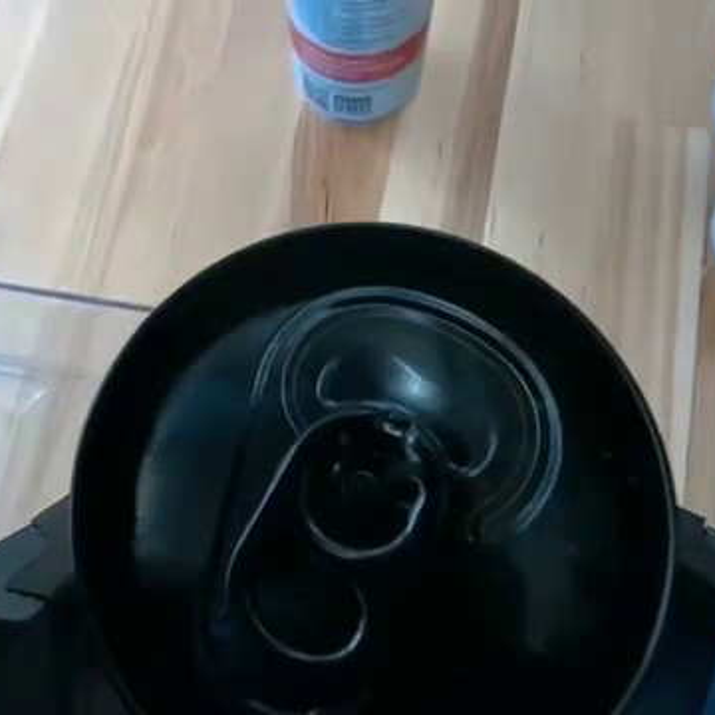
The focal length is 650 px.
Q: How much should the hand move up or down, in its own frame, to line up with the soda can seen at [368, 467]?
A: 2.2 cm up.
